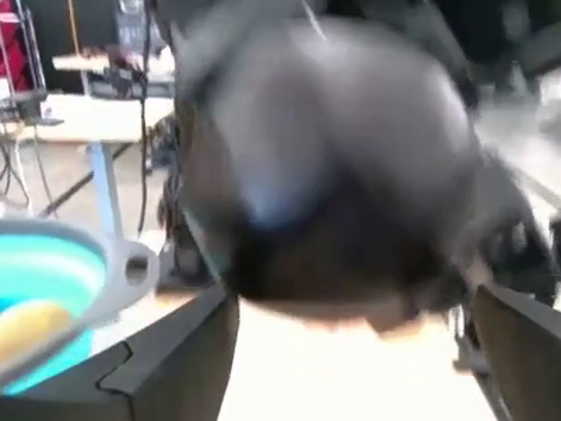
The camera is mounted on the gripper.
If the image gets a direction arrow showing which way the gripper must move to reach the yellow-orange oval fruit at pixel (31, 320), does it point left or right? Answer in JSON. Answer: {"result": "left"}
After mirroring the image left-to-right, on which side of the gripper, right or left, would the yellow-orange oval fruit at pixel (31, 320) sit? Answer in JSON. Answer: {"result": "right"}
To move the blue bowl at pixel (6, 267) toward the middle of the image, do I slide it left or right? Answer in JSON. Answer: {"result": "right"}
